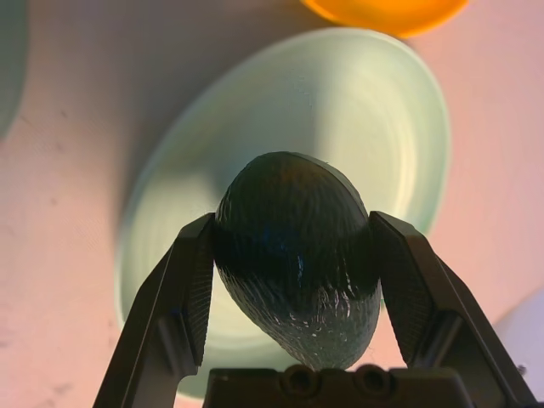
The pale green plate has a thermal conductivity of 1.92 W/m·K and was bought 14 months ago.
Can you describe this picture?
A black gripper holds a dark green avocado above a pale green plate on a pinkish surface, with part of an orange object at the top edge.
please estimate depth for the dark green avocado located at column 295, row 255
That's 9.8 centimeters.
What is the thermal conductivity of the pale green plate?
Its thermal conductivity is 1.92 W/m·K.
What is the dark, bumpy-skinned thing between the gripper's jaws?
An avocado
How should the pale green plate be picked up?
Grip it by the rim and keep it level so it doesn't slip or tip.
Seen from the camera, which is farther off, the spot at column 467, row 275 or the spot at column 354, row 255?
The spot at column 467, row 275 sits farther back.
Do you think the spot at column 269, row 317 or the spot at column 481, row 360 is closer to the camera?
The spot at column 481, row 360 is closer to the camera.
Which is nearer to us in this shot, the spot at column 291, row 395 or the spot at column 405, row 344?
The spot at column 291, row 395.
